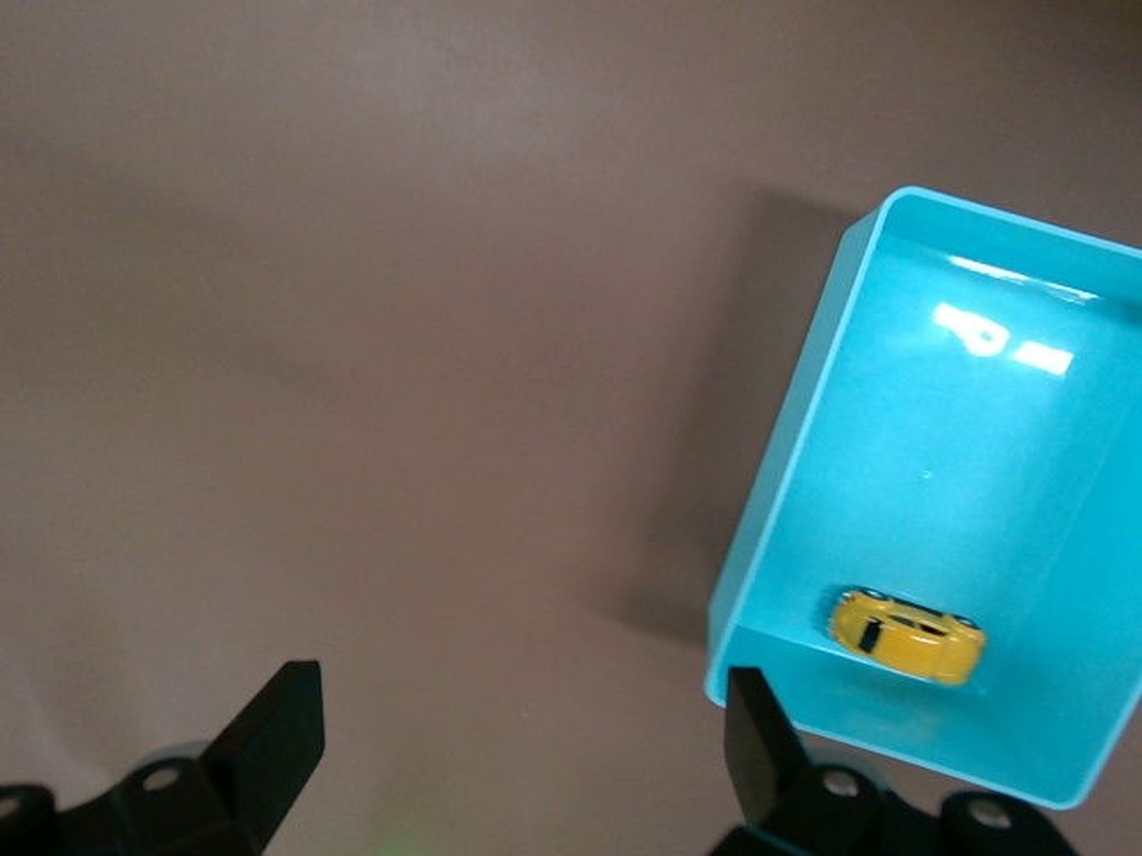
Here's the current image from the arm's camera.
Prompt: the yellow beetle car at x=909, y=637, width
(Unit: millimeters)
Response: around 48 millimeters

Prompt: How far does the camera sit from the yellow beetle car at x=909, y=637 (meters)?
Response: around 0.48 meters

